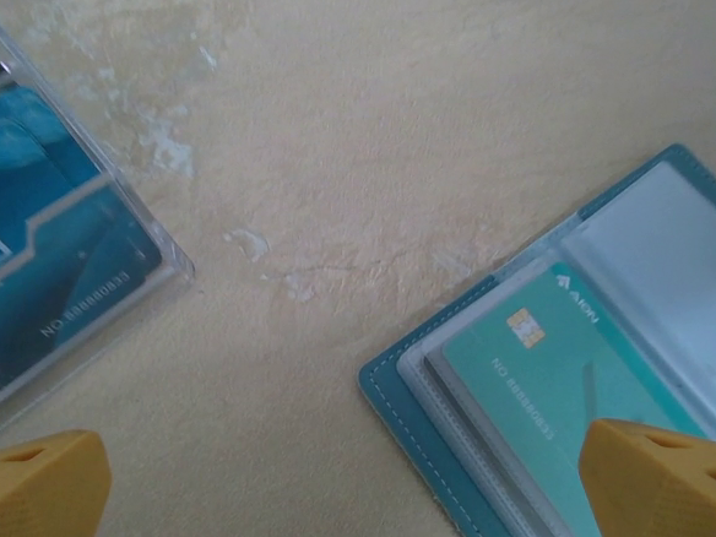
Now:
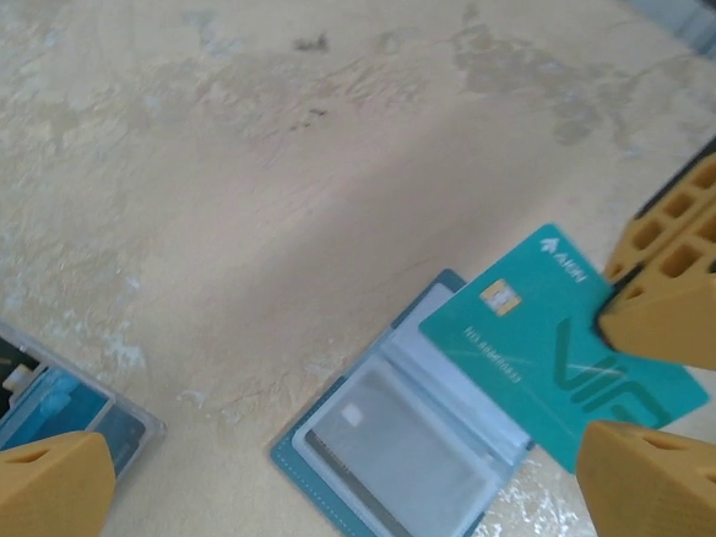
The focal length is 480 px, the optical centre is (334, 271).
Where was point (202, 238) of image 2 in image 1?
[326, 27]
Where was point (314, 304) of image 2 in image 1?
[470, 166]
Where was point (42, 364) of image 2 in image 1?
[7, 76]
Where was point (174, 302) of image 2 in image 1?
[260, 100]
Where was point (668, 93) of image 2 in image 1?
out of view
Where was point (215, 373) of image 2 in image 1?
[291, 218]
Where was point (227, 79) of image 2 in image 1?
out of view
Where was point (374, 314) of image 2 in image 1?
[560, 210]
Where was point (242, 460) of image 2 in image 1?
[296, 361]
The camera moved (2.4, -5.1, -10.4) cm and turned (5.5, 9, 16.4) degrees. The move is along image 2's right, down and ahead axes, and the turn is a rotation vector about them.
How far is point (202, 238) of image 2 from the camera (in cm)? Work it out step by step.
Match in image 1: (326, 27)
Lens distortion: small
Corrected for the turn = (326, 27) rotated by (-5.5, -9, -16.4) degrees = (191, 99)
Shift in y = 99 - 238 = -139 px
Pixels from centre = 99 - 271 = -172 px
Depth = (focal length * move down - pixels from centre * move ahead) / shift = (480 * (-5.1) - (-172) * (-10.4)) / (-139) = (-2448 - 1788.8) / (-139) = -4236.8 / (-139) = 30.5 cm
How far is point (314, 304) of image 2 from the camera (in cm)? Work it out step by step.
Match in image 1: (470, 166)
Lens distortion: small
Corrected for the turn = (470, 166) rotated by (-5.5, -9, -16.4) degrees = (364, 193)
Shift in y = 193 - 304 = -111 px
Pixels from centre = 193 - 271 = -78 px
Depth = (focal length * move down - pixels from centre * move ahead) / shift = (480 * (-5.1) - (-78) * (-10.4)) / (-111) = (-2448 - 811.2) / (-111) = -3259.2 / (-111) = 29.4 cm
